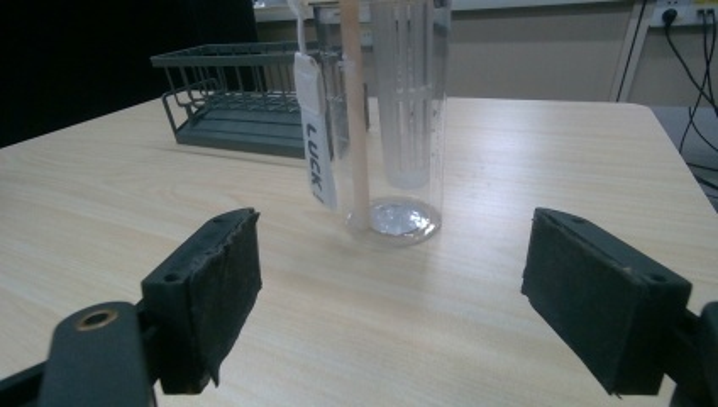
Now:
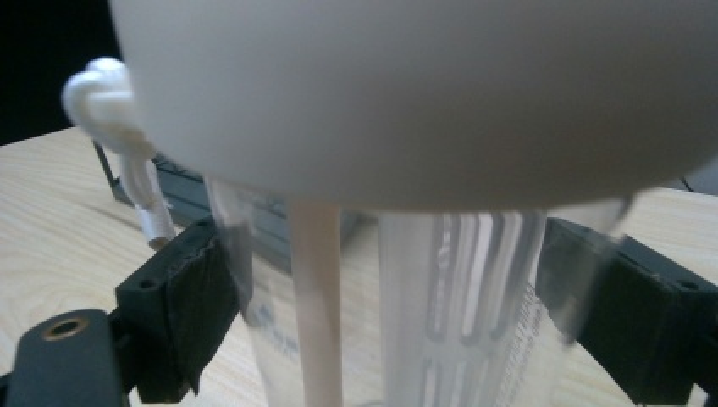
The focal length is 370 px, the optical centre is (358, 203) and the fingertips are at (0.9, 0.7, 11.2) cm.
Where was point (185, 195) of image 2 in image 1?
[231, 130]
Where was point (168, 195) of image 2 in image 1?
[219, 131]
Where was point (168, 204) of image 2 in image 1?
[220, 136]
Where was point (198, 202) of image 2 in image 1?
[242, 131]
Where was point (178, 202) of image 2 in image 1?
[227, 134]
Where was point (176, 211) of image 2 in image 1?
[228, 138]
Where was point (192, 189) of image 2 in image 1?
[235, 126]
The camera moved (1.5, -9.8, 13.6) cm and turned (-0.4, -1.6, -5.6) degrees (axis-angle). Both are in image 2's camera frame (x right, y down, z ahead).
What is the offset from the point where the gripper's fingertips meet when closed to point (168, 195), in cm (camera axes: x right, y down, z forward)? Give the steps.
Same point in image 1: (219, 131)
Lens distortion: small
With the camera's turn undone = (219, 131) rotated by (0.4, 1.6, 5.6) degrees = (238, 116)
Shift in y = 116 - 195 = -79 px
Pixels from centre = 116 - 203 = -87 px
Depth = (focal length × move down - pixels from centre × move ahead) / shift = (370 × (-9.8) - (-87) × 13.6) / (-79) = (-3626 - (-1183.2)) / (-79) = -2442.8 / (-79) = 30.9 cm
Right of the camera = (x - centre x) × depth / focal length = (168 - 358) × 30.9 / 370 = -15.9 cm
Down from the camera = (y - centre y) × depth / focal length = (195 - 203) × 30.9 / 370 = -0.7 cm
Offset = (right, down, depth) - fingertips = (-15.9, -0.7, 30.9) - (0.9, 0.7, 11.2) = (-16.8, -1.4, 19.7) cm
Between the fingers? no
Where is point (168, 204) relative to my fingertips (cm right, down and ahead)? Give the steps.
Same point in image 1: (220, 136)
Lens distortion: small
With the camera's turn undone = (220, 136) rotated by (0.4, 1.6, 5.6) degrees = (239, 121)
Shift in y = 121 - 204 = -83 px
Pixels from centre = 121 - 203 = -82 px
Depth = (focal length × move down - pixels from centre × move ahead) / shift = (370 × (-9.8) - (-82) × 13.6) / (-83) = (-3626 - (-1115.2)) / (-83) = -2510.8 / (-83) = 30.3 cm
Right of the camera = (x - centre x) × depth / focal length = (168 - 358) × 30.3 / 370 = -15.6 cm
Down from the camera = (y - centre y) × depth / focal length = (204 - 203) × 30.3 / 370 = 0.1 cm
Offset = (right, down, depth) - fingertips = (-15.6, 0.1, 30.3) - (0.9, 0.7, 11.2) = (-16.5, -0.6, 19.1) cm
Between the fingers? no
